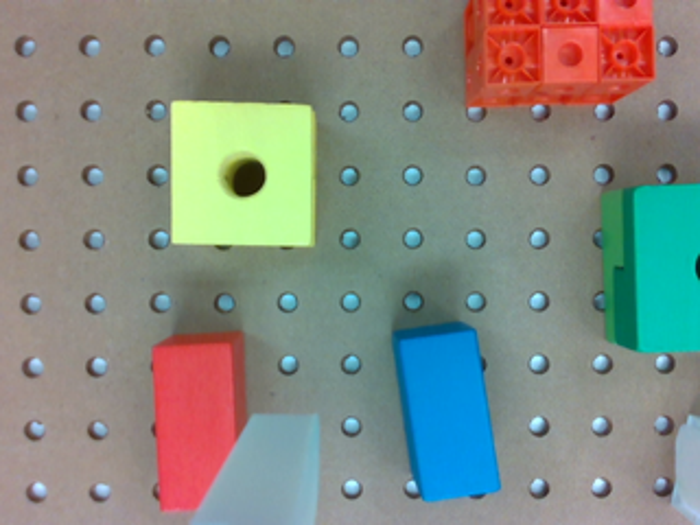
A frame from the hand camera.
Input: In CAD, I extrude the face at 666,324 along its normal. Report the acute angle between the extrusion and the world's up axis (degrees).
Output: 0°
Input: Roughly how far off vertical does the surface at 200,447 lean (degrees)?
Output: 88°
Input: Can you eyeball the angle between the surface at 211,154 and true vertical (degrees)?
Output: 89°
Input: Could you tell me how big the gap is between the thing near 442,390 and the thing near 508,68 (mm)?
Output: 82 mm
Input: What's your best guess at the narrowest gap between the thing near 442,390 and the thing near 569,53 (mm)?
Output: 88 mm
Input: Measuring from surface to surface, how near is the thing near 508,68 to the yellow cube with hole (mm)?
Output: 59 mm
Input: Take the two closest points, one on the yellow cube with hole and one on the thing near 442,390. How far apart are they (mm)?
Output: 45 mm
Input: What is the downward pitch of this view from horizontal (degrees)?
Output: 88°
